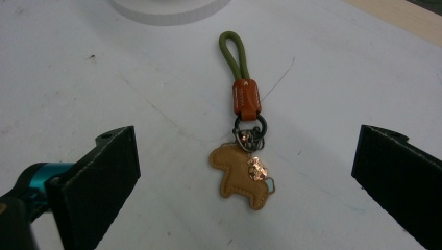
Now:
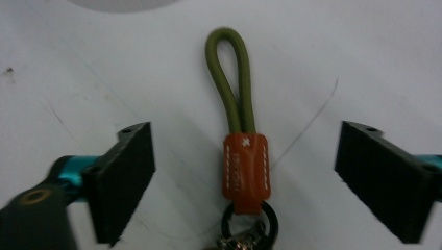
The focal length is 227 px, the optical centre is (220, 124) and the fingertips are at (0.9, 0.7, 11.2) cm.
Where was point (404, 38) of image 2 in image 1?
[328, 38]
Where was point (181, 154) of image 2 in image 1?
[206, 97]
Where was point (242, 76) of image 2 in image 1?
[240, 55]
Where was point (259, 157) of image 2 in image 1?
[253, 90]
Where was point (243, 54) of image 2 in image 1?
[240, 44]
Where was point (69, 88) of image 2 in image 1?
[132, 65]
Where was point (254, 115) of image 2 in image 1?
[249, 75]
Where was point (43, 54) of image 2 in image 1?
[115, 47]
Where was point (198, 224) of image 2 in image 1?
[219, 133]
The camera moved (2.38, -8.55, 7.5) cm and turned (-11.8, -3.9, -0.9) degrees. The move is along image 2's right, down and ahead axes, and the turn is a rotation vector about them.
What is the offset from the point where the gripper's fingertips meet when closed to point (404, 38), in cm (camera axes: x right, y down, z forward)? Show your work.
In image 1: (328, 38)
Lens distortion: small
With the camera's turn undone = (328, 38) rotated by (11.8, 3.9, 0.9) degrees = (363, -24)
Shift in y = -24 - 38 = -62 px
Pixels from centre = -24 - 124 = -148 px
Depth = (focal length * move down - pixels from centre * move ahead) / shift = (227 * (-8.55) - (-148) * 7.5) / (-62) = (-1940.85 - (-1110)) / (-62) = -830.85 / (-62) = 13.4 cm
Right of the camera ~ 11.0 cm
Down from the camera ~ -5.2 cm
From the fingertips = (right, down, depth) - fingertips = (11.0, -5.2, 13.4) - (0.9, 0.7, 11.2) = (10.1, -5.9, 2.2) cm
Would the fingertips close on that exact spot? no
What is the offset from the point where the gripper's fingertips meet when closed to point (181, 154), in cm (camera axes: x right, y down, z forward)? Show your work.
In image 1: (206, 97)
Lens distortion: small
With the camera's turn undone = (206, 97) rotated by (11.8, 3.9, 0.9) degrees = (222, 48)
Shift in y = 48 - 154 = -106 px
Pixels from centre = 48 - 124 = -76 px
Depth = (focal length * move down - pixels from centre * move ahead) / shift = (227 * (-8.55) - (-76) * 7.5) / (-106) = (-1940.85 - (-570)) / (-106) = -1370.85 / (-106) = 12.9 cm
Right of the camera = (x - centre x) * depth / focal length = (181 - 220) * 12.9 / 227 = -2.2 cm
Down from the camera = (y - centre y) * depth / focal length = (154 - 124) * 12.9 / 227 = 1.7 cm
From the fingertips = (right, down, depth) - fingertips = (-2.2, 1.7, 12.9) - (0.9, 0.7, 11.2) = (-3.1, 1.0, 1.7) cm
Would the fingertips close on that exact spot? maybe
